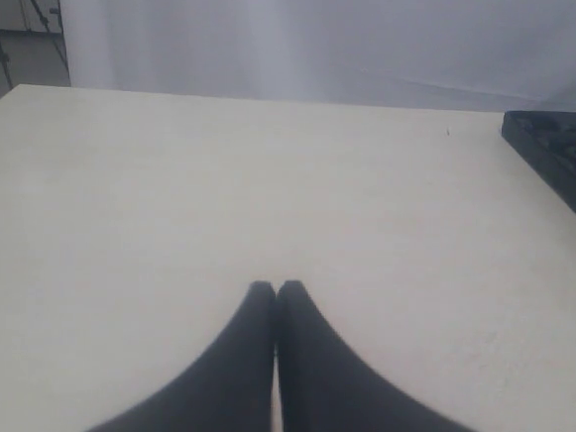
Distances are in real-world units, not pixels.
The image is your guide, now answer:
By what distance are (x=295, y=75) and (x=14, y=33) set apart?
3168 millimetres

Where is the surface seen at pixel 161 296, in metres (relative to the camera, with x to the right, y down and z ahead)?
(-0.091, 0.058, 0.351)

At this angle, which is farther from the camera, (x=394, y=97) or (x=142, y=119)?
(x=394, y=97)

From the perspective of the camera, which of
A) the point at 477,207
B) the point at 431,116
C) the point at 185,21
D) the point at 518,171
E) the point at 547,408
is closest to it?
the point at 547,408

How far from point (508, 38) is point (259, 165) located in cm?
66.0

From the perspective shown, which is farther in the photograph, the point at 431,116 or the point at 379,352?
the point at 431,116

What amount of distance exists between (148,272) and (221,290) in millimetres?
60

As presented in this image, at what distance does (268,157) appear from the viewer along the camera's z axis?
1.741 ft

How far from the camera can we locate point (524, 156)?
55.0 cm

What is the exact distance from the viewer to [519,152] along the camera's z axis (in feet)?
1.839

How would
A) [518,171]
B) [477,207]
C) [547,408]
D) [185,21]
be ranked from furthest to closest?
[185,21]
[518,171]
[477,207]
[547,408]

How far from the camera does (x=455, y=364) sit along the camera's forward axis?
1.033ft

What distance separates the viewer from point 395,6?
0.889m

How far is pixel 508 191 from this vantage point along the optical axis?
489mm

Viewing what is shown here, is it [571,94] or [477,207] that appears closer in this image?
[477,207]

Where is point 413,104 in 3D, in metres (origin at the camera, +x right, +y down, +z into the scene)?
(0.258, -0.229, 1.001)

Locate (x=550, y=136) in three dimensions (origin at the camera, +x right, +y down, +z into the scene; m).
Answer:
(0.288, -0.088, 0.542)

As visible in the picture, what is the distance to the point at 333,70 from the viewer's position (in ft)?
3.074

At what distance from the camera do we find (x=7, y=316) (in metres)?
0.332

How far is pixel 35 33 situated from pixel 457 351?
3.765 m

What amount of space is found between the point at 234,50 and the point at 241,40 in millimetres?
22

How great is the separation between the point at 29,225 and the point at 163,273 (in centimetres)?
13.5

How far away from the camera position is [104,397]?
11.39 inches
